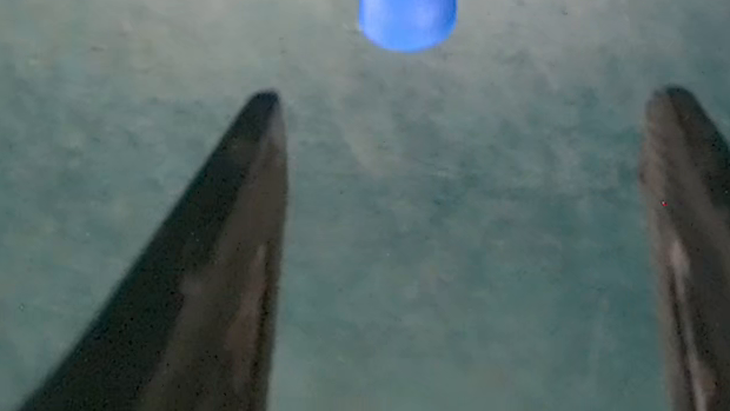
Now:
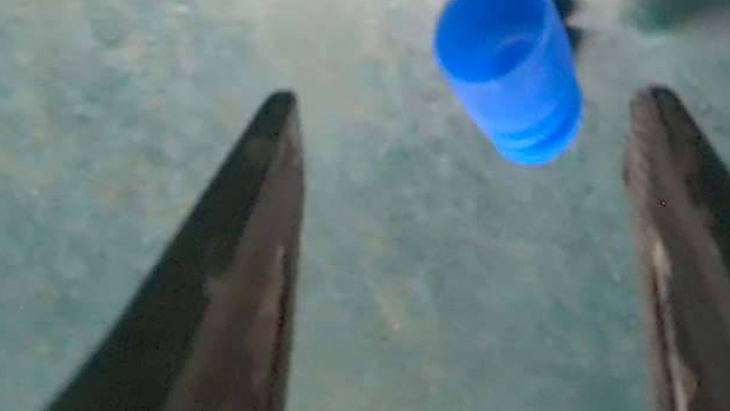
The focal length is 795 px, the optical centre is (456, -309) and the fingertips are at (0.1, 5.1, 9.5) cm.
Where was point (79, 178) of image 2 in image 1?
[73, 42]
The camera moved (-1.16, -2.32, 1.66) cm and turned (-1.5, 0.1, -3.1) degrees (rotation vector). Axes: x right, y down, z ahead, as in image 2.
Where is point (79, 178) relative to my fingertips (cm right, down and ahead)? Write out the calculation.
Same point in image 1: (73, 42)
Lens distortion: small
With the camera's turn undone = (73, 42) rotated by (1.5, -0.1, 3.1) degrees = (58, -3)
Parallax in y = -3 - 178 = -181 px
Pixels from centre = -3 - (-309) = 306 px
Depth = (focal length × move down - pixels from centre × move ahead) / parallax = (795 × (-2.32) - 306 × 1.66) / (-181) = (-1844.4 - 507.96) / (-181) = -2352.36 / (-181) = 13.0 cm
Right of the camera ≈ -6.2 cm
Down from the camera ≈ 7.5 cm
From the fingertips = (right, down, depth) - fingertips = (-6.2, 7.5, 13.0) - (0.1, 5.1, 9.5) = (-6.3, 2.4, 3.5) cm
If I closed now, would that point be between the fingertips? no
